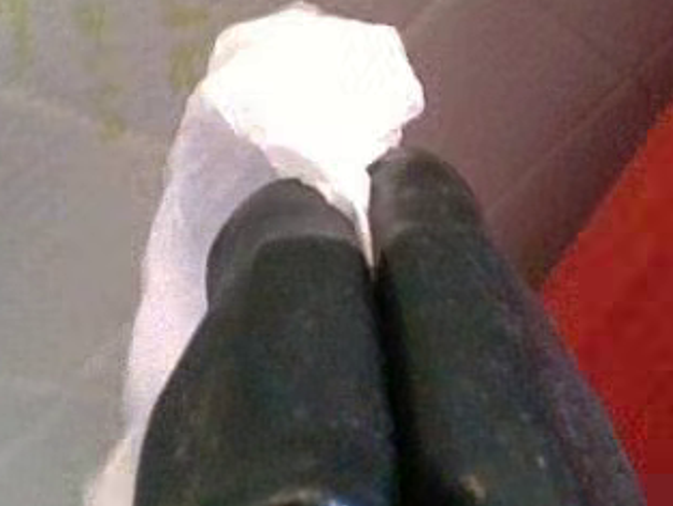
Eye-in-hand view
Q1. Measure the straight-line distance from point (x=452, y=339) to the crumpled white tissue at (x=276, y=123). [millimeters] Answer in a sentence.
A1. The direct distance between point (x=452, y=339) and the crumpled white tissue at (x=276, y=123) works out to 36 mm.

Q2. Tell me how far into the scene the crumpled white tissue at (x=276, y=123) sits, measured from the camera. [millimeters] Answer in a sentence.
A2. The distance from the camera to the crumpled white tissue at (x=276, y=123) is 88 mm.

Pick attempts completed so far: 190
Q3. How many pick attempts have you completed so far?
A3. I have completed 190 pick attempts so far.

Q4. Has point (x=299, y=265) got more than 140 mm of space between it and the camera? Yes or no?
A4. no

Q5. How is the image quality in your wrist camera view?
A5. Blurry and grainy, with overexposed highlights

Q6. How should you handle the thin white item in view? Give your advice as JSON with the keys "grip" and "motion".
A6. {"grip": "light but secure, so it neither tears nor slips out", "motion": "slow and smooth, keeping loose parts from snagging"}

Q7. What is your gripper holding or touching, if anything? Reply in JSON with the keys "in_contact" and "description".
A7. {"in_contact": true, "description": "a thin, white, crumpled item that looks like tissue, paper or plastic, pinched between the two dark fingers"}

